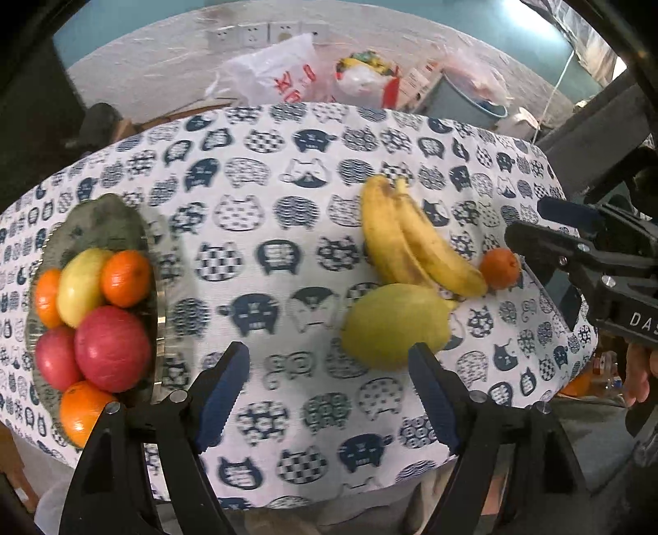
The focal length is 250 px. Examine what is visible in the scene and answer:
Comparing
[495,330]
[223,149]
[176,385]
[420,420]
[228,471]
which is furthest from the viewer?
[495,330]

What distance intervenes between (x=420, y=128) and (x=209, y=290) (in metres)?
0.307

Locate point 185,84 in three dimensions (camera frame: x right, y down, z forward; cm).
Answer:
(-44.4, -60.4, 52.1)

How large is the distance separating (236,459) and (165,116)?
38.53 inches

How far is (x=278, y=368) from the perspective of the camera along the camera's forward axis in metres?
0.185

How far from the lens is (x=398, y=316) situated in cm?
16.0

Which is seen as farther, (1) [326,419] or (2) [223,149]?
(2) [223,149]

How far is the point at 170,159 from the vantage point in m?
0.213

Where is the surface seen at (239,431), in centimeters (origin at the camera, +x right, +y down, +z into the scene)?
(-6.8, 11.8, 16.0)

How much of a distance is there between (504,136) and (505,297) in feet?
0.945

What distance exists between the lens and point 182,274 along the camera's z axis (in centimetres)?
18.6

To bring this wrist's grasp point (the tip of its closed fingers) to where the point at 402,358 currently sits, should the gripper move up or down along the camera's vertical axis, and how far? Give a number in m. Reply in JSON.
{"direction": "down", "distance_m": 0.020}

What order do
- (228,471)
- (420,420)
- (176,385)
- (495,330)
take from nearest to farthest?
(228,471) → (176,385) → (420,420) → (495,330)

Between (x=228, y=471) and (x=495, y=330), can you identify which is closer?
(x=228, y=471)

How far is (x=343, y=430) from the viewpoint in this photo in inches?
7.15

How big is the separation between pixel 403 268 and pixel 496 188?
0.782 ft

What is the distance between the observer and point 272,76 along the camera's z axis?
0.463 m

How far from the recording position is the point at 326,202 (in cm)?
23.6

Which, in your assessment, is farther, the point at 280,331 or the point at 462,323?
the point at 462,323

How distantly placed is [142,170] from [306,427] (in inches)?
12.20

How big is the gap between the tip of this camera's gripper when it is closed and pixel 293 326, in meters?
0.073

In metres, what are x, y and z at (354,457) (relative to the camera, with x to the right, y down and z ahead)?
(0.022, 0.149, 0.171)

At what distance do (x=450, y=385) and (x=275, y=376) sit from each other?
139mm

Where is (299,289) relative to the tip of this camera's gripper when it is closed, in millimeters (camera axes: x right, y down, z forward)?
(-23, -25, 77)

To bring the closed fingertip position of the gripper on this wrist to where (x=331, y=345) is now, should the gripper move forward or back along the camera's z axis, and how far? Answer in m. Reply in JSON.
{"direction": "forward", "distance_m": 0.073}

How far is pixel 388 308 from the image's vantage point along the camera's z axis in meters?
0.164

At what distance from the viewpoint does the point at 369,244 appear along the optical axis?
0.700 feet
